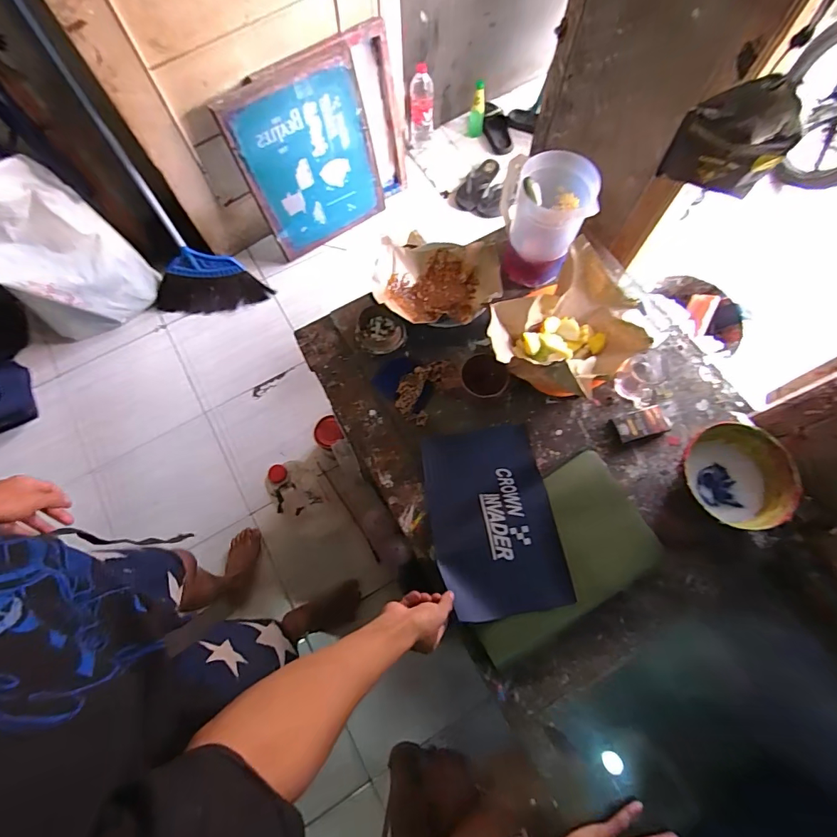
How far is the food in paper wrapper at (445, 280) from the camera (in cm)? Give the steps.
Opposite edges: (372, 279), (502, 285)
Real size ≈ 25.6 cm
Apparent size = √((502 - 372)² + (285 - 279)²) = 130 px
Focal length ≈ 430 px
Depth = focal length · real size / apparent size = 430 · 25.6 / 130 = 84.7 cm
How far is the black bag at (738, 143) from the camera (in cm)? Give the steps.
Opposite edges: (674, 181), (786, 77)
Real size ≈ 20.7 cm
Apparent size = √((786 - 674)² + (181 - 77)²) = 153 px
Depth = focal length · real size / apparent size = 430 · 20.7 / 153 = 58.2 cm
